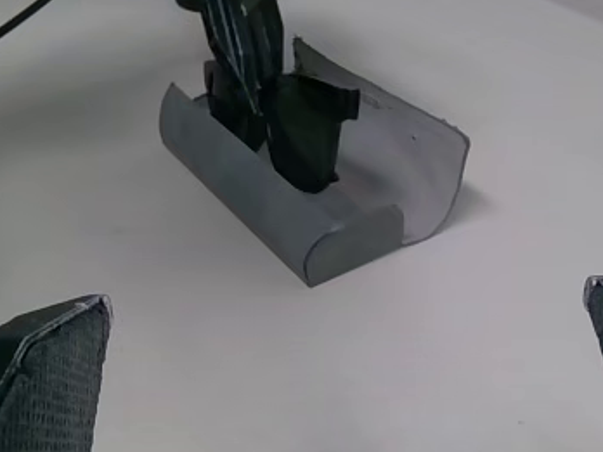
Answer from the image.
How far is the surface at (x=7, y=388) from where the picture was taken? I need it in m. I'd say 0.066 meters.
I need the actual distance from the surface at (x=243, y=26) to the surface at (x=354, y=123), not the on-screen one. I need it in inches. They're about 3.0 inches apart.
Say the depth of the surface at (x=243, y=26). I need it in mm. About 338 millimeters.
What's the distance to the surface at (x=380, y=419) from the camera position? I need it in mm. I'd estimate 251 millimeters.
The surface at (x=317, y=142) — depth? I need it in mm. It's 333 millimeters away.
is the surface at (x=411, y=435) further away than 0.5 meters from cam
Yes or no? no
